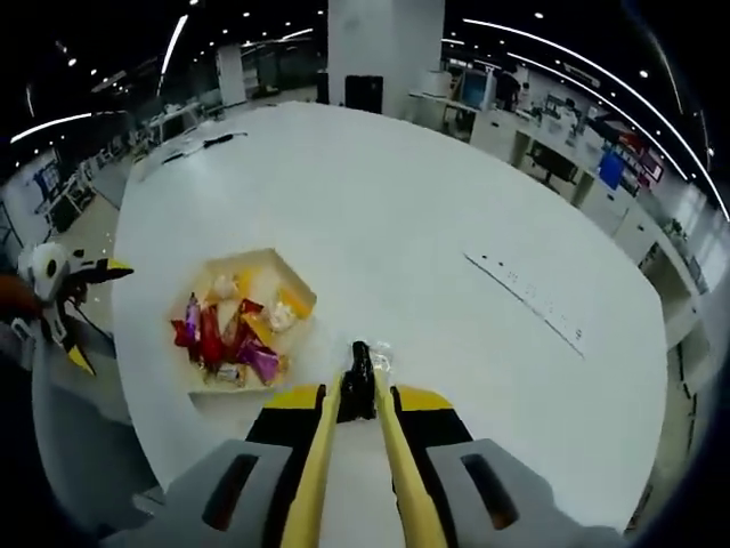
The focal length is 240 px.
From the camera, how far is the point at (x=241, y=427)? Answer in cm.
21.0 cm

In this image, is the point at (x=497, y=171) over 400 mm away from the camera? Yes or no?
yes

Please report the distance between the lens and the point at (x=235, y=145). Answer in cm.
73.0 cm

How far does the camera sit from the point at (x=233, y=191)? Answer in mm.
503 mm

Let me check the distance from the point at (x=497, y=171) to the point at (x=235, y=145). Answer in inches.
37.2 in

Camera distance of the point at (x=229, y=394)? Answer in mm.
232 mm

